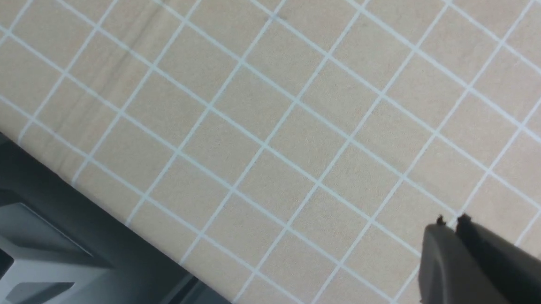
As far as I can tell, the spot at pixel (x=411, y=91) is 306 millimeters from the camera.
Measured from the camera, the spot at pixel (x=503, y=229) is 309 millimeters away.
The spot at pixel (x=204, y=105) appears at a camera distance of 310 millimeters.
